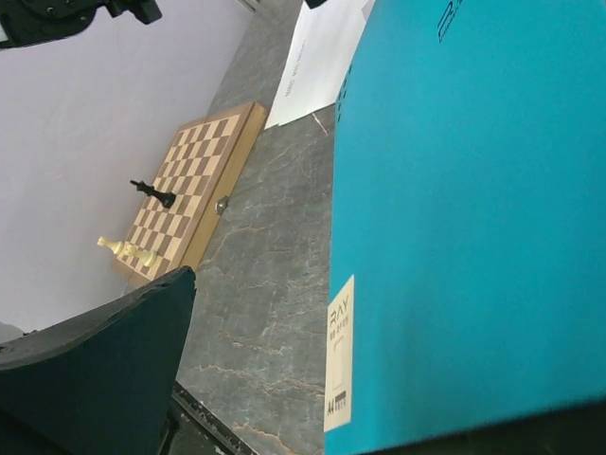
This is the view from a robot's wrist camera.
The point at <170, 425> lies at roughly 41 cm from the camera.
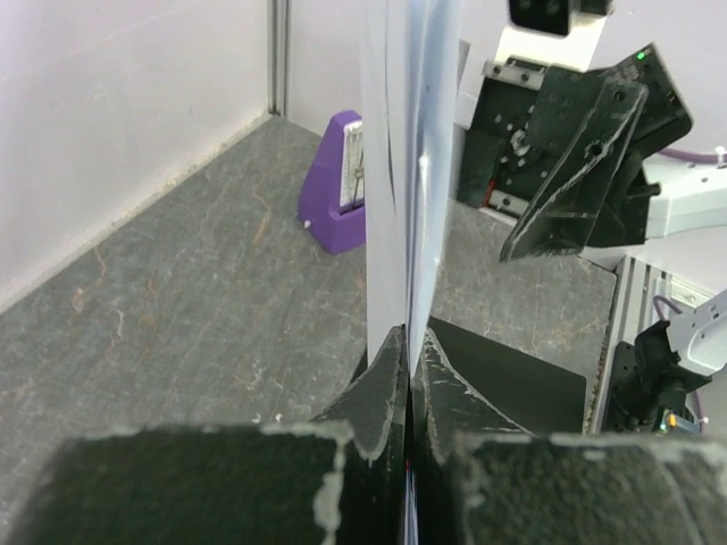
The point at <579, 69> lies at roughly 28 cm from the camera.
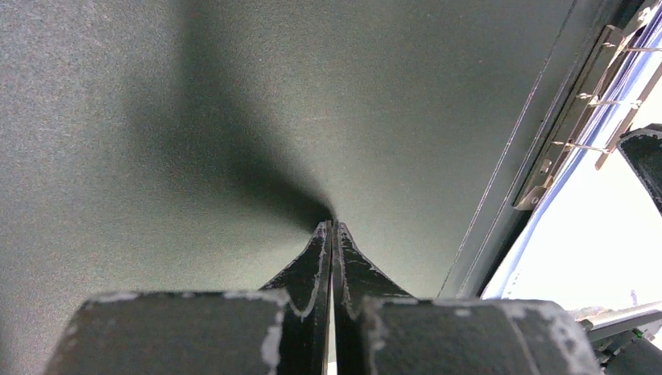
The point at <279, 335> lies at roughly 3 cm from the camera.
